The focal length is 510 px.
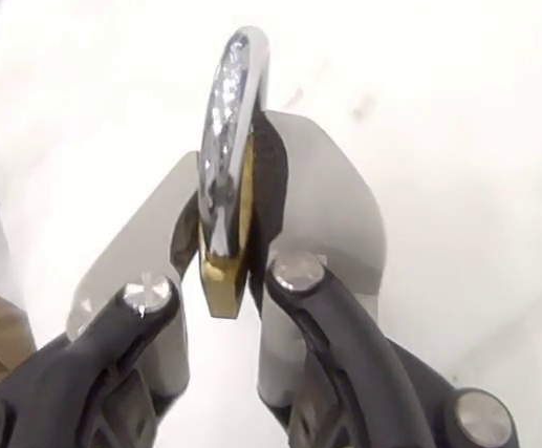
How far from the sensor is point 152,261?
0.319 feet

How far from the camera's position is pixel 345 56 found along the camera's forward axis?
17.6 centimetres

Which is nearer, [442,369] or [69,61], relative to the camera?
[442,369]

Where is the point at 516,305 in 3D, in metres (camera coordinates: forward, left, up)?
(0.136, -0.063, -0.021)

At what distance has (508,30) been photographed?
0.14m

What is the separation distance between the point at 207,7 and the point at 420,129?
0.13 meters

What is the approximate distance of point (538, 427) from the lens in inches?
5.17

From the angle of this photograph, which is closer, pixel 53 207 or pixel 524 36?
pixel 524 36

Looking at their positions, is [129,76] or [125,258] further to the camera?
[129,76]

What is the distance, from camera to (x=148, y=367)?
0.09 metres

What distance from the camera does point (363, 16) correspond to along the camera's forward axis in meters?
0.17

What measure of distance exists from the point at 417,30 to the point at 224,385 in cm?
13.9

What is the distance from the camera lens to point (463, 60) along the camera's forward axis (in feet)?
0.49

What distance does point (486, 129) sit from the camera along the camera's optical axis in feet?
0.47

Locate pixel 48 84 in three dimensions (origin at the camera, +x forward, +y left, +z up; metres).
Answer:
(0.306, 0.143, 0.089)

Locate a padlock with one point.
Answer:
(226,175)

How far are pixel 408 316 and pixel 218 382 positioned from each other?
0.252ft

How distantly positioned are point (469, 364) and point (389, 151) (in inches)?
2.55
